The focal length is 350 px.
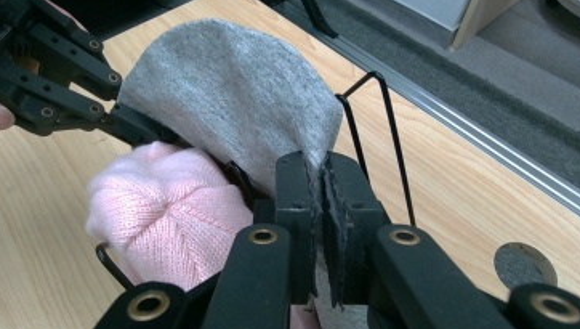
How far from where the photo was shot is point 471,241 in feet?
1.038

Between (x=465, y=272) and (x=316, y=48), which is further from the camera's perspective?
(x=316, y=48)

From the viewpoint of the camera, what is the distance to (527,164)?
1.038 metres

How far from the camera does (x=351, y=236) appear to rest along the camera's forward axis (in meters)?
0.078

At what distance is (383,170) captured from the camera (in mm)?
359

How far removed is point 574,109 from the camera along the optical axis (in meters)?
1.151

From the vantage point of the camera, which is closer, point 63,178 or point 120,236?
point 120,236

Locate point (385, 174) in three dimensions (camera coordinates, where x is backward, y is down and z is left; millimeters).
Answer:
(-357, 10, -97)

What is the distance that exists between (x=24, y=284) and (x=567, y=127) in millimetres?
1397

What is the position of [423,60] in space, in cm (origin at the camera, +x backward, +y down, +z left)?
(-130.2, -39.1, -50.1)

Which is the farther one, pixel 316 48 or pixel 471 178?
pixel 316 48

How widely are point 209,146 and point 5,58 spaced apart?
114 mm

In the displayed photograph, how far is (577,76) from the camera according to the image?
1236mm

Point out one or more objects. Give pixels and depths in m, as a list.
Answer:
- pink hat [164, 214]: 0.113 m

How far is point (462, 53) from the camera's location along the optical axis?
1317 mm

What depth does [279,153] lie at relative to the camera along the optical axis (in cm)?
13.0

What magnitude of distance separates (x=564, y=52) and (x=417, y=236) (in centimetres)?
164.9

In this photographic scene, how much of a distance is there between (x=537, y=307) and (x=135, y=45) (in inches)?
20.78
